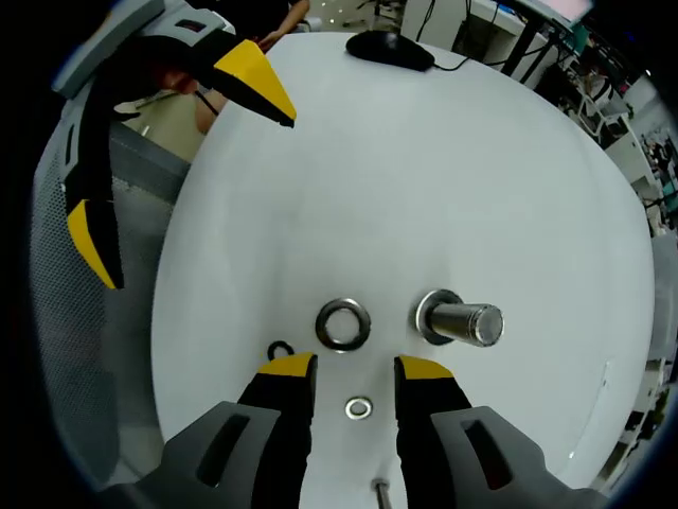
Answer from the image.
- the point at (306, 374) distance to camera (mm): 82
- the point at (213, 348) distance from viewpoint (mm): 137
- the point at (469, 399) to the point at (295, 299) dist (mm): 153
